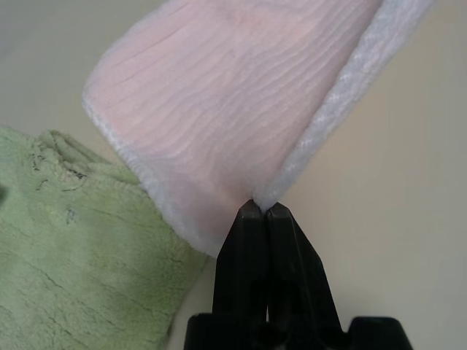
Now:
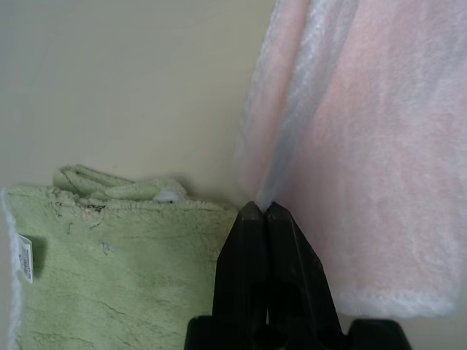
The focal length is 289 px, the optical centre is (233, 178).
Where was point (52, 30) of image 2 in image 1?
[94, 27]
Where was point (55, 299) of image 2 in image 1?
out of view
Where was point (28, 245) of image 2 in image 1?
out of view
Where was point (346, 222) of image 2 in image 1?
hidden
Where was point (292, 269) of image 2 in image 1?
on the gripper
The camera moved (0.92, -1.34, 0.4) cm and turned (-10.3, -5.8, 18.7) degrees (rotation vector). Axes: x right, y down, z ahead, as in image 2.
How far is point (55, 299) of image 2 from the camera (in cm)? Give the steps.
In image 1: out of view, so can't triangulate
Depth by eye: about 20.5 cm
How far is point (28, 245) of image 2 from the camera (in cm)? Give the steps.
In image 1: out of view, so can't triangulate
Depth by eye: about 20.5 cm
